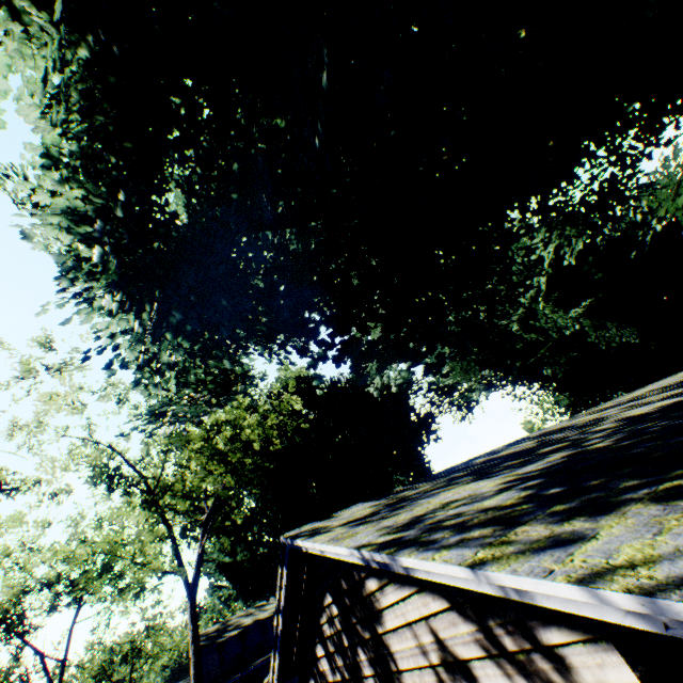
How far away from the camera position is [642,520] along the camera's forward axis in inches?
90.5

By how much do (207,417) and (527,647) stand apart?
13.3 m

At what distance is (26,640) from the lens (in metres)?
36.9

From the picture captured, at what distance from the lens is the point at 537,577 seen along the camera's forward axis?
6.64 feet

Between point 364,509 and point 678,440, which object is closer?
point 678,440

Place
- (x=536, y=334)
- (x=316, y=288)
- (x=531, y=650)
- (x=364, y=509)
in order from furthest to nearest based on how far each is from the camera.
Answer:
1. (x=536, y=334)
2. (x=364, y=509)
3. (x=316, y=288)
4. (x=531, y=650)

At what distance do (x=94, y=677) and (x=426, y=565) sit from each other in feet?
291

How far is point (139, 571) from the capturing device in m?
19.0

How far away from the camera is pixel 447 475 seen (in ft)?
25.1

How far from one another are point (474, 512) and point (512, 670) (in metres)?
1.29

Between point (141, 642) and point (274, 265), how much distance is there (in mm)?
83528

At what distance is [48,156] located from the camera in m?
5.82

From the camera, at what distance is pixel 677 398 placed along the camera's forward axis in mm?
7777

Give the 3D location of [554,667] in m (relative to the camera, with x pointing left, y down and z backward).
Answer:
(-1.66, 2.54, -2.66)

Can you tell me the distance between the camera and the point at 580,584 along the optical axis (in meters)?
1.81

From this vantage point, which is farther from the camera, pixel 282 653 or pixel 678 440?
pixel 282 653

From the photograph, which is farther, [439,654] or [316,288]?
[316,288]

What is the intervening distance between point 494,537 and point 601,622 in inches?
30.8

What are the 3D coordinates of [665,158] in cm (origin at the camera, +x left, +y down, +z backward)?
(-1934, -1093, -2039)

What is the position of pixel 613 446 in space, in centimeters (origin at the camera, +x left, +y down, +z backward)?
(-392, 152, -493)

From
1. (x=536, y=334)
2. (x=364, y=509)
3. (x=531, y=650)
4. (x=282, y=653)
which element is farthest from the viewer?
(x=536, y=334)

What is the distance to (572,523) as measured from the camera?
8.66 ft

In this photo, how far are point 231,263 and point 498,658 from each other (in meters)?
6.14
